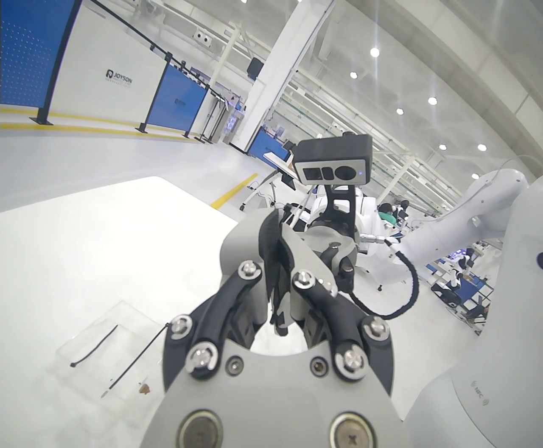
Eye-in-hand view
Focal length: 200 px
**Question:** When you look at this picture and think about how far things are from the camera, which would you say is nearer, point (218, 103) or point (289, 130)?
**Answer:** point (218, 103)

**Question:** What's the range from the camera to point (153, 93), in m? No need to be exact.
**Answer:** approx. 2.6 meters

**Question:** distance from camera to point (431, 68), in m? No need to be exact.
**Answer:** approx. 3.5 meters

